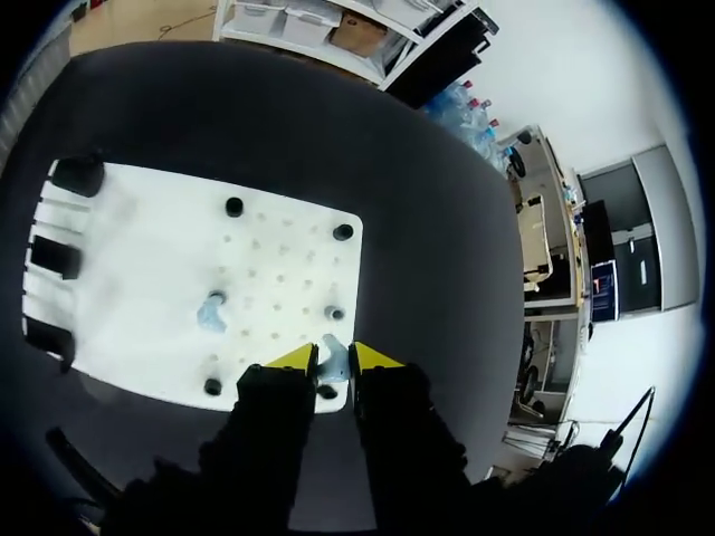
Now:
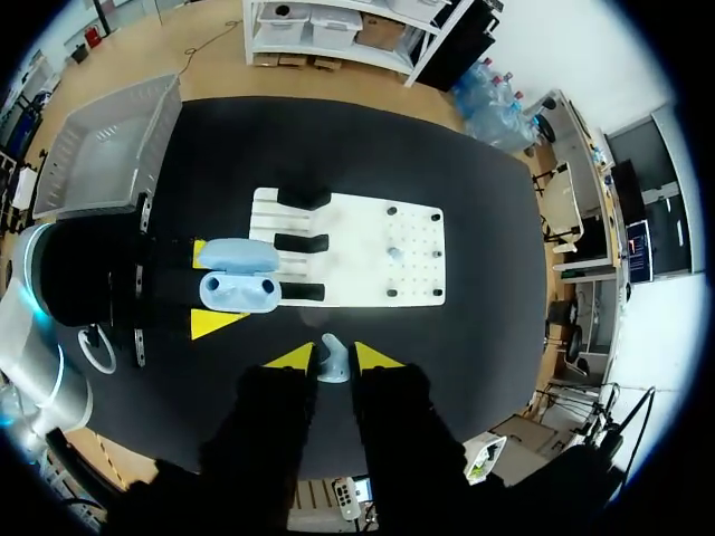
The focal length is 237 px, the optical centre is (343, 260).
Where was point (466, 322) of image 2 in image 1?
hidden
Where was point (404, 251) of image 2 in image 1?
[253, 302]
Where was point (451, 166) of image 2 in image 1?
[397, 150]
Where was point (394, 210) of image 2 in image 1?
[240, 206]
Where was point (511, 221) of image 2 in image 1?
[486, 256]
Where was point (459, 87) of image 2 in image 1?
[431, 107]
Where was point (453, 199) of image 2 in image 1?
[390, 203]
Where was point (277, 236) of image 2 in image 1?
[35, 239]
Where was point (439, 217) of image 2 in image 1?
[351, 231]
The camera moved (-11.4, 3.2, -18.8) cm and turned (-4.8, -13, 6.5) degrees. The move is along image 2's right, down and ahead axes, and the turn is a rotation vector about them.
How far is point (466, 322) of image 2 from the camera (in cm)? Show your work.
Same point in image 1: hidden, so can't triangulate
Depth by eye ≈ 36.7 cm
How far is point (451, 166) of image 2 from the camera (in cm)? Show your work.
Same point in image 1: (397, 150)
Lens distortion: too large to triangulate
Depth by eye ≈ 39.4 cm
